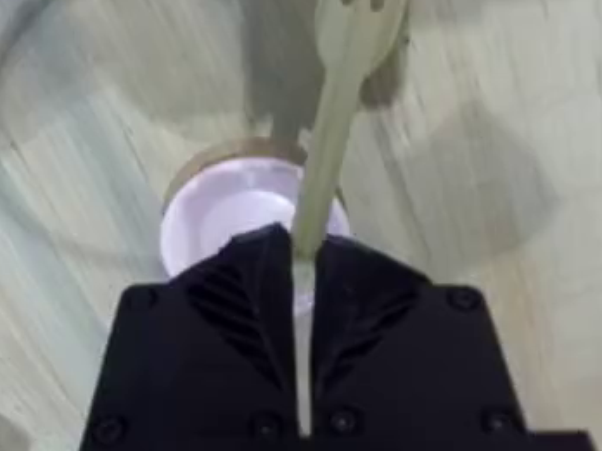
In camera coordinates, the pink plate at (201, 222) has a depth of 25.9 cm.
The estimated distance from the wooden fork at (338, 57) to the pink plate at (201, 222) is 10.1 cm.
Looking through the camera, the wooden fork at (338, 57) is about 18.6 cm away.
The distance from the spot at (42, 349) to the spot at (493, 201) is 21.7 cm.
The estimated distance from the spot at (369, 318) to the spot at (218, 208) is 11.4 cm.
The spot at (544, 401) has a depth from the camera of 32.9 cm.
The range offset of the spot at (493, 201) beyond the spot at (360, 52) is 8.7 cm.
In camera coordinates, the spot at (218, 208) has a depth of 25.7 cm.
